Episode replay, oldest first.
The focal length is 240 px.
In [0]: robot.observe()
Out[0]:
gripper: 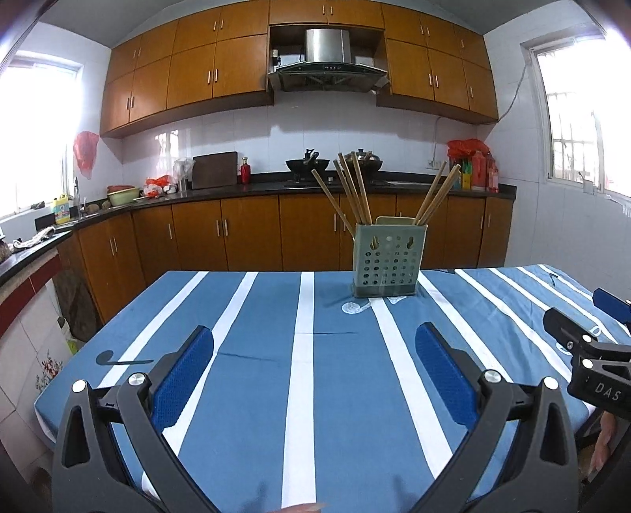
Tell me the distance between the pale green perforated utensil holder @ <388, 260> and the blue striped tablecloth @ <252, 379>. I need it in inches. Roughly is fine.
~12 in

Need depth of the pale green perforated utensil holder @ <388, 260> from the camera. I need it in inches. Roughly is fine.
~17 in

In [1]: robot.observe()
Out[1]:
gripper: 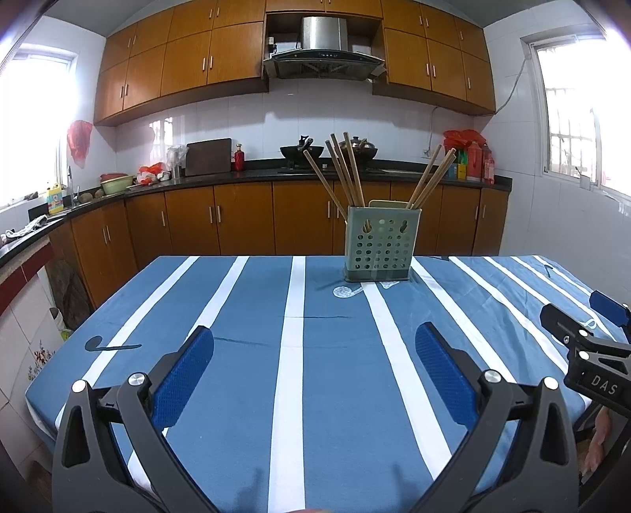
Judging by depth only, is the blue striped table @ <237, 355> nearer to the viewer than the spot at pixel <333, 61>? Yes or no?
yes

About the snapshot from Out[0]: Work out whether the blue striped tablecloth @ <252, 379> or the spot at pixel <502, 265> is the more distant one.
the spot at pixel <502, 265>

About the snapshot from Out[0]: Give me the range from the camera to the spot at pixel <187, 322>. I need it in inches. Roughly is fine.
~15 in

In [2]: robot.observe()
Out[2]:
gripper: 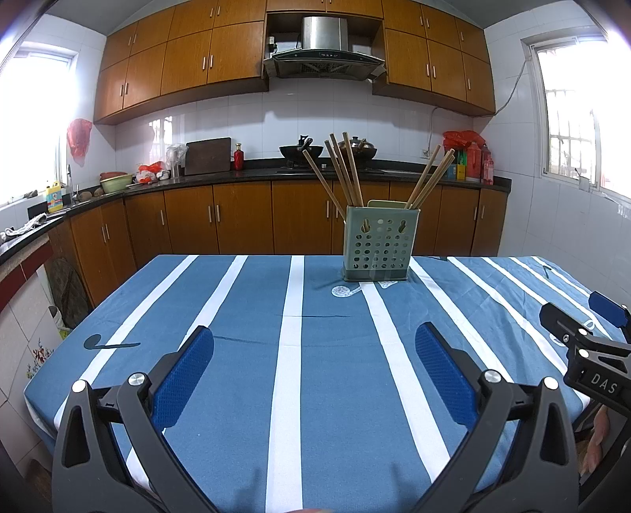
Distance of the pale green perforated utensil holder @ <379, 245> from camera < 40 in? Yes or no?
yes

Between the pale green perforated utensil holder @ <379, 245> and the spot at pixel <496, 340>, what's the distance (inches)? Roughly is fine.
~11 in

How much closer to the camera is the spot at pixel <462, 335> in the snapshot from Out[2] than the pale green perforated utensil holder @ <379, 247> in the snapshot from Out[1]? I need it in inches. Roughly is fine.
5 in

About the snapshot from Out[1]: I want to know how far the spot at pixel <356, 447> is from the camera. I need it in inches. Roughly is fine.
~7 in

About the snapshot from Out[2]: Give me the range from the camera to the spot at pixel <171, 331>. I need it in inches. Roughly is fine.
~12 in

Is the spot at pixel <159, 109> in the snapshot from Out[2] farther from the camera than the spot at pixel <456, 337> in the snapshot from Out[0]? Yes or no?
yes

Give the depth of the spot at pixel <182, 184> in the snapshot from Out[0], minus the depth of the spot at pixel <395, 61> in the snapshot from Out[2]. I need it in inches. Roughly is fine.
20 in

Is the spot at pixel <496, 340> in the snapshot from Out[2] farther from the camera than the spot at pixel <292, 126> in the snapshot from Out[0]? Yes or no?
no

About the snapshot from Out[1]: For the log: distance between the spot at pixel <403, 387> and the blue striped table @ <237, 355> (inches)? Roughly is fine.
~8 in

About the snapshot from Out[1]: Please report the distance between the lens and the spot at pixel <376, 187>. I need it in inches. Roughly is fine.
~59 in

